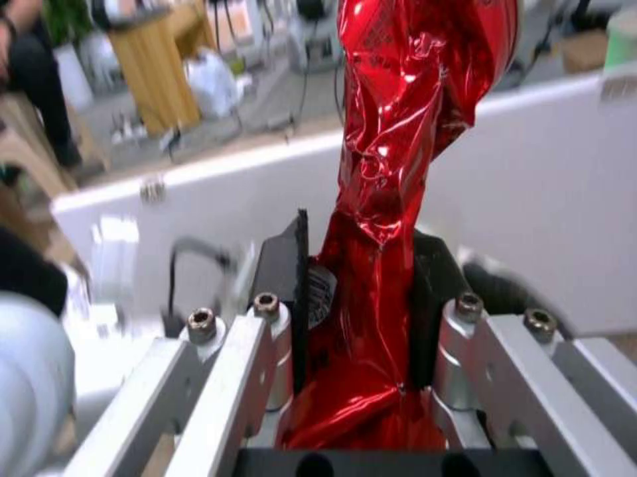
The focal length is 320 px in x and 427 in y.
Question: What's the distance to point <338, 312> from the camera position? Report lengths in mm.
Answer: 111 mm.

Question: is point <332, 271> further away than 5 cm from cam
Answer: Yes.

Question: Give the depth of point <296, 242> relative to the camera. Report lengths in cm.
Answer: 11 cm.

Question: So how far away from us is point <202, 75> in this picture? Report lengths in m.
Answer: 1.91 m.

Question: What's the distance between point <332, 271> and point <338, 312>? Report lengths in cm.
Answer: 1 cm.

